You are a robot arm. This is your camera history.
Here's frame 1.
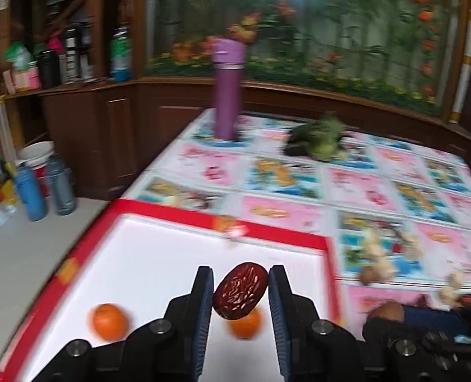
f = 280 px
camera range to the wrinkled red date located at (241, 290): 0.1 metres.
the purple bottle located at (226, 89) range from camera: 0.6 metres.
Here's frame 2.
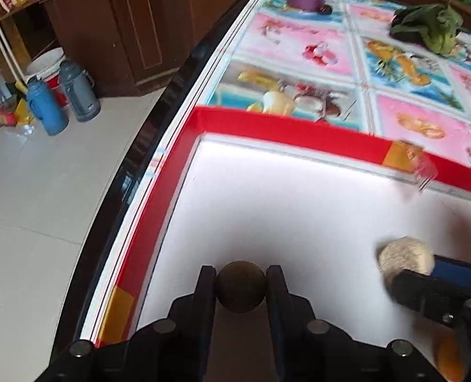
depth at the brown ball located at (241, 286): 0.1 metres.
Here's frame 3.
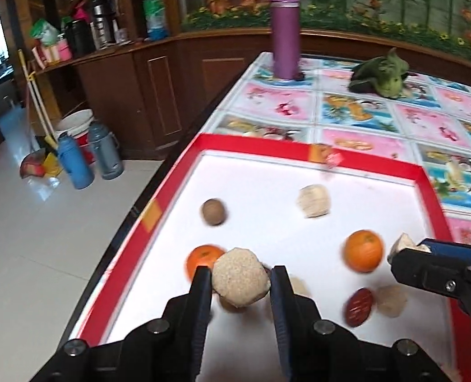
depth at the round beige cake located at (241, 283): 0.1 metres.
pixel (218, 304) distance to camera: 0.2 metres.
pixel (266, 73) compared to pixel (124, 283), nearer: Pixel (124, 283).
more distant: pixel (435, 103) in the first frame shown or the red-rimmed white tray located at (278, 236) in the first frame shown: Pixel (435, 103) in the first frame shown.
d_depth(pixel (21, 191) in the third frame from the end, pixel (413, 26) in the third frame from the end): 0.2 metres.
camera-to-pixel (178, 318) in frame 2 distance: 0.1 metres.
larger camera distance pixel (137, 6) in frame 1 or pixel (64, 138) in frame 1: Pixel (64, 138) in frame 1.
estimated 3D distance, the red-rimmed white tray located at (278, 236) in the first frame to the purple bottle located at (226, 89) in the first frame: 0.4 metres.
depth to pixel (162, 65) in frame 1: 1.4 metres.
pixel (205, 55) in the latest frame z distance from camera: 1.3 metres.
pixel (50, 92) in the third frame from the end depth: 1.3 metres.
